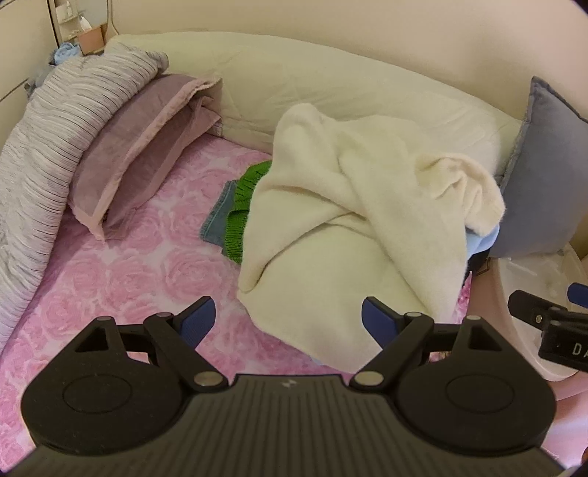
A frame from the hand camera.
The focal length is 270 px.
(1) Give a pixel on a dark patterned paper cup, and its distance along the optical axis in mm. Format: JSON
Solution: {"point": null, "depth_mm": null}
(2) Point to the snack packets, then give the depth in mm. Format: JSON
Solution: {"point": null, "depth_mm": null}
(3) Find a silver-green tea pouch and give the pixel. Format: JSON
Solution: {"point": null}
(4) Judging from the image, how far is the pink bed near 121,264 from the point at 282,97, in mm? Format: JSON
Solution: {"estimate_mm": 502}
